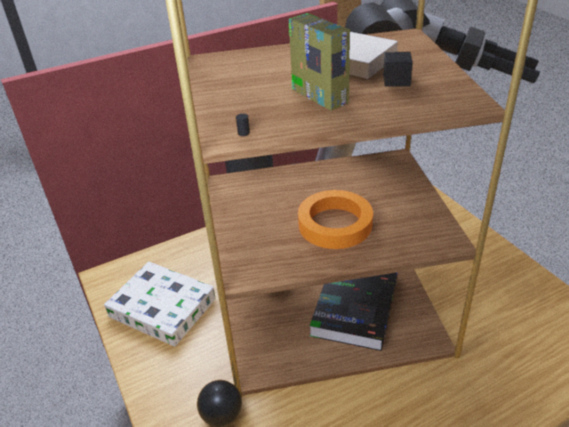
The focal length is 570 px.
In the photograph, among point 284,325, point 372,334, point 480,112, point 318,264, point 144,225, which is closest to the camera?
point 480,112

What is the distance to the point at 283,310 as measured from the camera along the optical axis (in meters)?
1.000

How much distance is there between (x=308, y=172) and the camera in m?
0.958

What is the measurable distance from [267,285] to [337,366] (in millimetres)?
237

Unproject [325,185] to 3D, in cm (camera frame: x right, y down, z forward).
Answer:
(6.8, -4.6, 92.4)

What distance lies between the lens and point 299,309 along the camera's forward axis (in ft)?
3.285

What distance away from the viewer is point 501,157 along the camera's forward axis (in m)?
0.678

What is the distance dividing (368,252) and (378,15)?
1.240 feet

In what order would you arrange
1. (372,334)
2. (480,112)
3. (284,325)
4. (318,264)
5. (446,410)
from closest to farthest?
(480,112)
(318,264)
(446,410)
(372,334)
(284,325)

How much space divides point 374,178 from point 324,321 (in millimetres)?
252

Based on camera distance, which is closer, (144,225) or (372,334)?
(372,334)

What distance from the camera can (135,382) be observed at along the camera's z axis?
0.909m

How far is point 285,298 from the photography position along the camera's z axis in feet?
3.357

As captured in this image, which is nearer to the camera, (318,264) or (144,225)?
(318,264)

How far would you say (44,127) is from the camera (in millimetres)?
1230

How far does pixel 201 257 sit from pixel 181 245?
0.200 ft

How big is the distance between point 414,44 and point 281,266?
37.3 centimetres

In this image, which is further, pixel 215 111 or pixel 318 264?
pixel 318 264

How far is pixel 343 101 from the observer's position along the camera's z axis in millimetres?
678

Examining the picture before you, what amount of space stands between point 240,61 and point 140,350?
0.509m

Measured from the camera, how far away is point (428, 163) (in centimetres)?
285.0

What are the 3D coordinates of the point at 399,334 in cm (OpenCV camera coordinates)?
(19.2, 20.3, 94.4)

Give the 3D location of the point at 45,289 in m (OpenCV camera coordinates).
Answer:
(-0.961, 0.306, 2.276)
